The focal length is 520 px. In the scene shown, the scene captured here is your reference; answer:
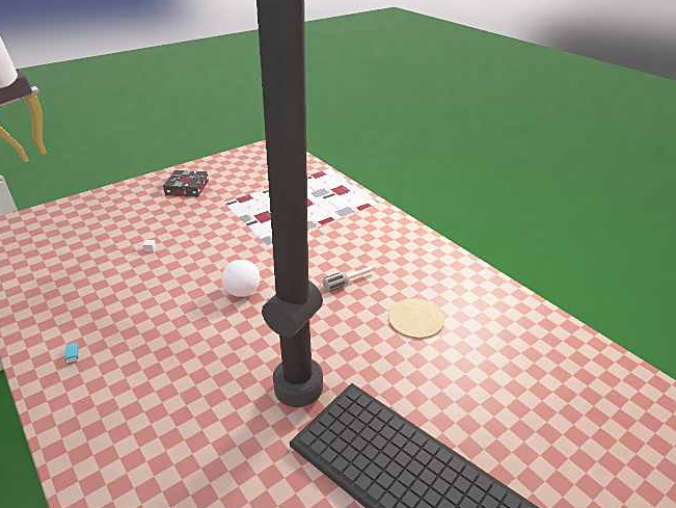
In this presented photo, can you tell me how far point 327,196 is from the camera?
1.240 metres

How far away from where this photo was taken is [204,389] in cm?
78.8

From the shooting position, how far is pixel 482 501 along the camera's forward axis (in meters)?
0.630

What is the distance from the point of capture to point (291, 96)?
0.497 meters

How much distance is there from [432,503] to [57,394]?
55.5cm

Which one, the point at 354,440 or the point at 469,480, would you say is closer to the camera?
the point at 469,480

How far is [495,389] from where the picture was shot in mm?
782

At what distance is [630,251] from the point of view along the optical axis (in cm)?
237.8

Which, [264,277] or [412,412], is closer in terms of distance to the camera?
[412,412]

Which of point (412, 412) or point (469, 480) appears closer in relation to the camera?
point (469, 480)

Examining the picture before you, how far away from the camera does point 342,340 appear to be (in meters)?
0.866

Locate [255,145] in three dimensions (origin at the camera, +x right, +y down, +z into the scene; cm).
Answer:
(-22.8, -30.1, 146.7)

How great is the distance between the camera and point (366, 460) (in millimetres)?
672

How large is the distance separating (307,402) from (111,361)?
32.5cm

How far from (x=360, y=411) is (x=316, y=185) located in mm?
680

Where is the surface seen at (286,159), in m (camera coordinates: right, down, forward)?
(-0.053, -0.096, 0.536)

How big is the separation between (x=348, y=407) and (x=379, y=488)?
12.7 centimetres
